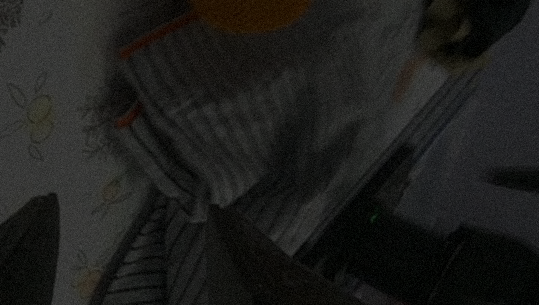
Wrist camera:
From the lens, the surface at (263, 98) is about 232 mm away.
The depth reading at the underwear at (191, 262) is 258 mm.
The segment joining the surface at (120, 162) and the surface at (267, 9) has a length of 81 mm.
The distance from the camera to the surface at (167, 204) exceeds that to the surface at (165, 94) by 57 mm.
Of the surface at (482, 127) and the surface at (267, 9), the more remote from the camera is the surface at (482, 127).
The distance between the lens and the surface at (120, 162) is 236 mm.
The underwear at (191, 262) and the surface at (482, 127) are 623 mm apart.
